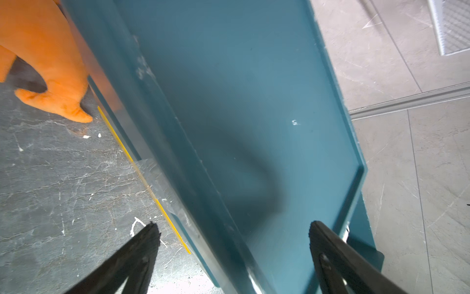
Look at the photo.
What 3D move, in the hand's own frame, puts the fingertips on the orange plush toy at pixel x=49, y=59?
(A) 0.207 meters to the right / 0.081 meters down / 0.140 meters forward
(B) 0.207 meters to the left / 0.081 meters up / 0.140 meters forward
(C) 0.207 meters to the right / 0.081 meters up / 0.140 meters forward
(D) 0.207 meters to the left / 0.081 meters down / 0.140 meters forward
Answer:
B
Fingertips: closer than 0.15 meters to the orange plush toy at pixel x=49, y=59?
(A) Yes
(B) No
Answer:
B
